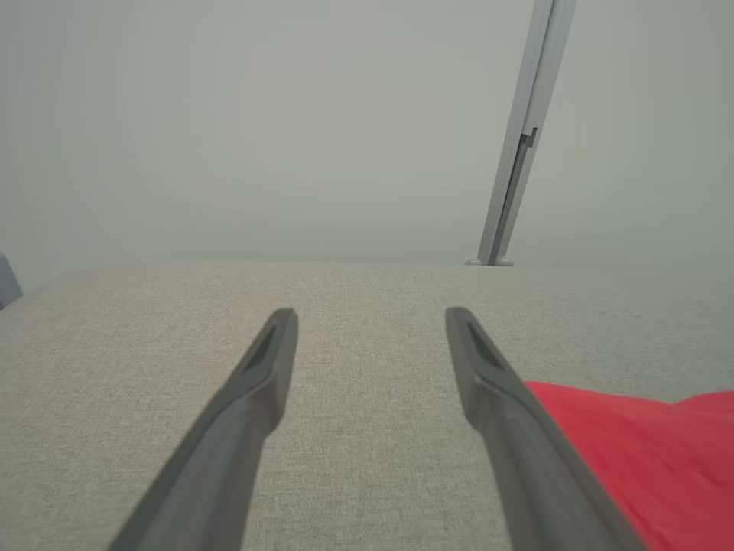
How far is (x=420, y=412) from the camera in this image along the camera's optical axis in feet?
0.83

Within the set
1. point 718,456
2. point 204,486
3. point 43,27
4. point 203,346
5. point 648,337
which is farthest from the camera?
point 43,27

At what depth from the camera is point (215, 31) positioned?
1.938ft

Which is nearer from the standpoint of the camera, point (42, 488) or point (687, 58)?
point (42, 488)

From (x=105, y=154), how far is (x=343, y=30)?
1.511 ft

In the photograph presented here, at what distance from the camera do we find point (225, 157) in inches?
26.84

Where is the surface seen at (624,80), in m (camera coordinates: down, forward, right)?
(-0.352, 0.653, 0.465)

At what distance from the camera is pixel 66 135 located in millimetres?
648

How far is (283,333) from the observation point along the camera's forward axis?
92 millimetres

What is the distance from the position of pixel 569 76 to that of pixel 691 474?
680mm

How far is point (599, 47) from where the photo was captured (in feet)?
2.06

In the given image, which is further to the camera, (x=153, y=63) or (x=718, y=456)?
(x=153, y=63)

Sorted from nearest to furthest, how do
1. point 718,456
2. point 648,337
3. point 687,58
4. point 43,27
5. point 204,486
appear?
point 204,486 → point 718,456 → point 648,337 → point 43,27 → point 687,58

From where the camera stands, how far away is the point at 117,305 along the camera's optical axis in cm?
36.6

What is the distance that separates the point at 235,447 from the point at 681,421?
0.26 meters

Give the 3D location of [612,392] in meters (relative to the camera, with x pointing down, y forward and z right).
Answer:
(0.090, 0.274, 0.190)

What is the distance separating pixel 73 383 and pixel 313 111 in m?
0.54

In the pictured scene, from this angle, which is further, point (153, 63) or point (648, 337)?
point (153, 63)

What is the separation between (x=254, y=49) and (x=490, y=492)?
2.214 feet

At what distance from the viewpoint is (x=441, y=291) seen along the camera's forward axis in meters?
0.41

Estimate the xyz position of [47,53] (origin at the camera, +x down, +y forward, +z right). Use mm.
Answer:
(-346, 588, -498)

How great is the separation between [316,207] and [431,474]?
1.945ft

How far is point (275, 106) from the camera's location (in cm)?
64.7
